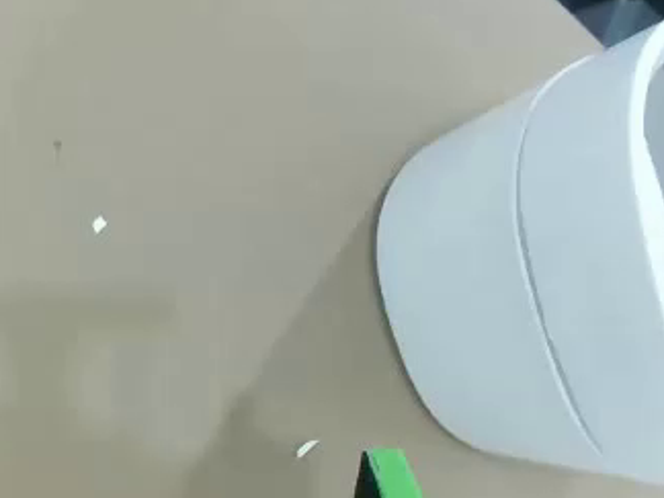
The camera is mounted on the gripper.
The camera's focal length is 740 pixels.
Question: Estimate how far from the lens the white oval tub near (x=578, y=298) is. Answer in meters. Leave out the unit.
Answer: 0.181

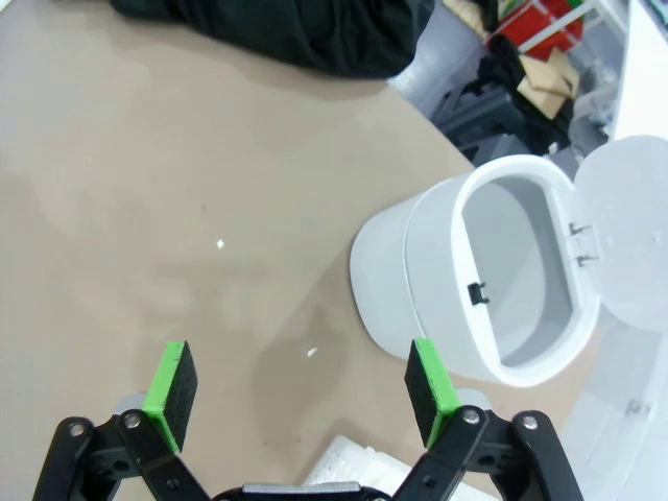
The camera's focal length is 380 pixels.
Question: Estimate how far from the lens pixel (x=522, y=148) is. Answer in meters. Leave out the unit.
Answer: 1.067

